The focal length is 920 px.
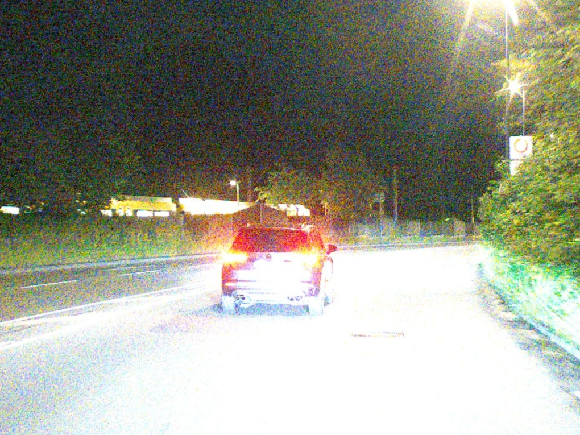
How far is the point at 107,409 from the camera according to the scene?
8.16 m

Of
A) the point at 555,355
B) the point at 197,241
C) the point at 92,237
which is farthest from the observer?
the point at 197,241

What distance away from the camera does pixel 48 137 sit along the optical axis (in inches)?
1551

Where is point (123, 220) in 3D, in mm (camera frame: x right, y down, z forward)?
(-8075, 128, 45520)

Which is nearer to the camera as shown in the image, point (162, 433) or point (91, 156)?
point (162, 433)

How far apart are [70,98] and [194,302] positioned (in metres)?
59.5

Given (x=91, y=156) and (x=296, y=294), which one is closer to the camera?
(x=296, y=294)

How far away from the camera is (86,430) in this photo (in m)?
7.32

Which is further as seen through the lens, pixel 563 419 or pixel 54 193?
pixel 54 193

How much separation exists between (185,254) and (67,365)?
109 feet

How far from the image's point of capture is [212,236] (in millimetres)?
52688

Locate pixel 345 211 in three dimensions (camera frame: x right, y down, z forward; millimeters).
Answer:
(4459, -417, 73399)

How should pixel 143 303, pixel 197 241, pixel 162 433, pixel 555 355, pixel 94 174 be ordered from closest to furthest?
pixel 162 433, pixel 555 355, pixel 143 303, pixel 94 174, pixel 197 241

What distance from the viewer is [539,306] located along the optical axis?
14.3m

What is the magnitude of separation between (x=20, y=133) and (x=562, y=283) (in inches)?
1007

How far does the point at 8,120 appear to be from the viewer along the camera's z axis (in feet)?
127

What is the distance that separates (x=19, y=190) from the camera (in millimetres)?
32910

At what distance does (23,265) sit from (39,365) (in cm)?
2050

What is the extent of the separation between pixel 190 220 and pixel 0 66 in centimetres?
2109

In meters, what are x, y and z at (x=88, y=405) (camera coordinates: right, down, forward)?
(-1.78, 1.58, 8.26)

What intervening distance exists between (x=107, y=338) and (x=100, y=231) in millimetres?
29118

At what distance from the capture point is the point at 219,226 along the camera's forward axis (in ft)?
178

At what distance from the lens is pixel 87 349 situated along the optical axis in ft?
39.4
